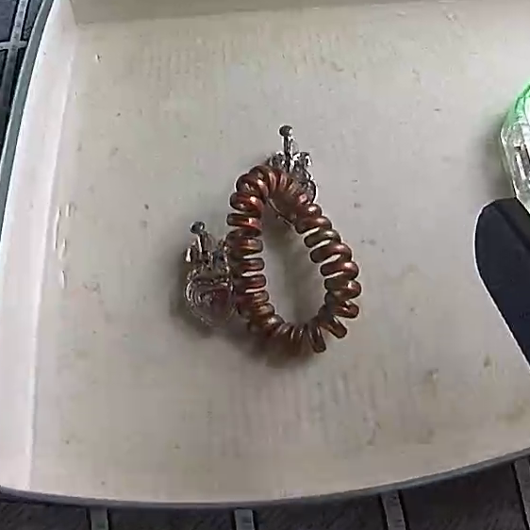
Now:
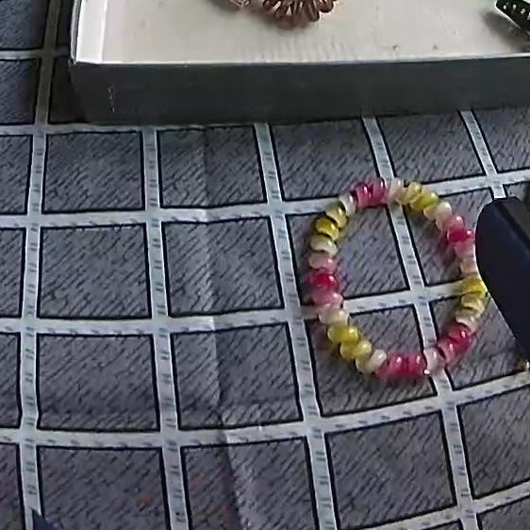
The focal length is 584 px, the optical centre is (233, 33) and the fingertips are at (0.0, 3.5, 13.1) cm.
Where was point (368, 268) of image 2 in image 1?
out of view
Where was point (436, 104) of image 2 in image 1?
[479, 468]
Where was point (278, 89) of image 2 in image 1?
[261, 506]
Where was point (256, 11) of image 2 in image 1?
[238, 336]
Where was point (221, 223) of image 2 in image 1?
out of view
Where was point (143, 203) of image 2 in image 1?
out of view
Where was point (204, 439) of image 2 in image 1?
out of view
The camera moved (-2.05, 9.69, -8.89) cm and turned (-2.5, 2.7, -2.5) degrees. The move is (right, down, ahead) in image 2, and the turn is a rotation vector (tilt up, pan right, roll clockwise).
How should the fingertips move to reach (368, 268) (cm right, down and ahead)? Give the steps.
Match in image 1: out of view, so can't triangulate
Depth by eye ≈ 18.5 cm
Right of the camera ≈ 4.6 cm
Down from the camera ≈ 8.1 cm
Offset = (right, down, depth) − fingertips = (4.6, 8.1, 18.5) − (0.0, 3.5, 13.1) = (4.6, 4.6, 5.4) cm
Between the fingers? no
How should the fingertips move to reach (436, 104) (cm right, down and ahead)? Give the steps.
Match in image 1: (479, 468)
Lens distortion: too large to triangulate
Depth by eye ≈ 22.4 cm
Right of the camera ≈ 8.1 cm
Down from the camera ≈ 2.9 cm
Offset = (right, down, depth) − fingertips = (8.1, 2.9, 22.4) − (0.0, 3.5, 13.1) = (8.1, -0.6, 9.3) cm
Between the fingers? no
